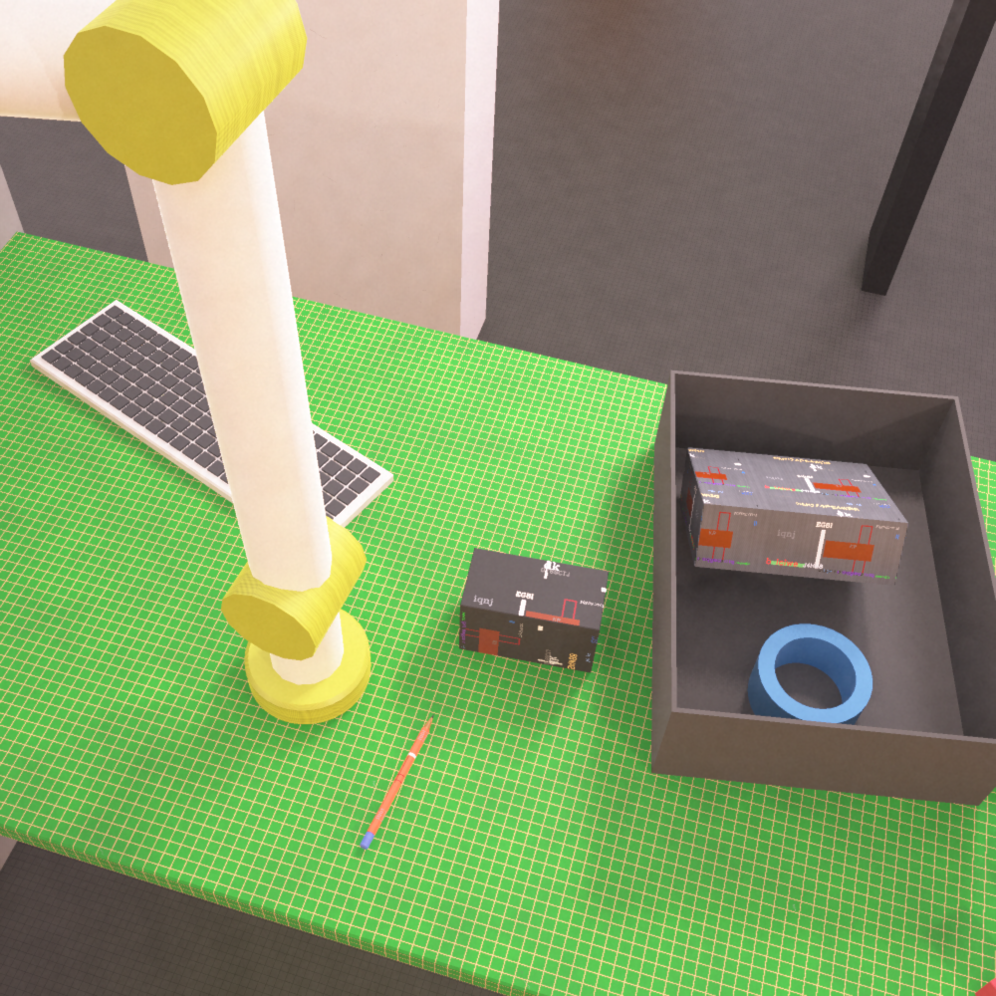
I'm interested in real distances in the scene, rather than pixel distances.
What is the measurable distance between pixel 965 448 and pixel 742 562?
0.888 feet

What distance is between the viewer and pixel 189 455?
1.272 metres

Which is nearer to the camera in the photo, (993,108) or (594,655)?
(594,655)

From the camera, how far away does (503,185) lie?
3023mm

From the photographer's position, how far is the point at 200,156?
0.610m

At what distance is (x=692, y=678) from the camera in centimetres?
114.4

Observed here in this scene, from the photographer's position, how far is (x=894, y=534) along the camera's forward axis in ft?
3.611

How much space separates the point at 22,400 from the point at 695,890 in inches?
35.25

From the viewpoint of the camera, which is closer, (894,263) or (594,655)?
(594,655)

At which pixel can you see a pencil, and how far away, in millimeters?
(395,785), 1060 millimeters

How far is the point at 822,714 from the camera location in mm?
1072

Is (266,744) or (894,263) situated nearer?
(266,744)

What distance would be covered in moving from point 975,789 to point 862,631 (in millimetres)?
192

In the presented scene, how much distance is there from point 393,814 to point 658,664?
0.279 m

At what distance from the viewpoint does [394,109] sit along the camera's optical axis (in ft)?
6.892

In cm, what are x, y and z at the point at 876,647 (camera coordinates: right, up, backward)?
(37.7, -14.9, -117.4)

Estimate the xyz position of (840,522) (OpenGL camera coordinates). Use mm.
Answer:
(319, -23, -1099)

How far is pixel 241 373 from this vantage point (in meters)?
0.767
